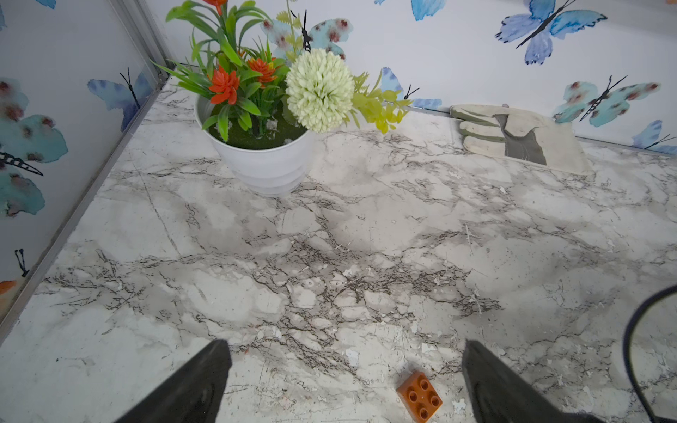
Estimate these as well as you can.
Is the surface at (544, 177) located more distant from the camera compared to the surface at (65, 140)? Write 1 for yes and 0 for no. 1
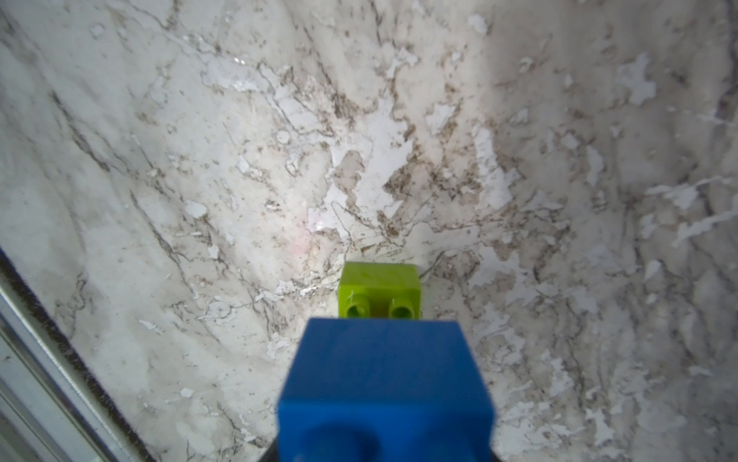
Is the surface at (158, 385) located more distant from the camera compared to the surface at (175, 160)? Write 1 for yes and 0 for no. 1
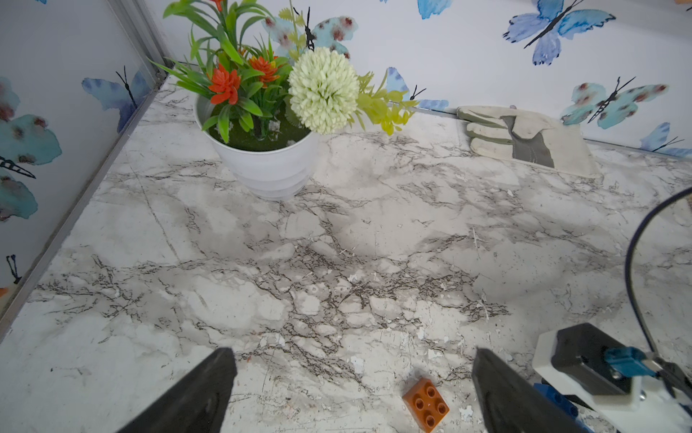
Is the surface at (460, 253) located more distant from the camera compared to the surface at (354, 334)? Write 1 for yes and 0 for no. 1
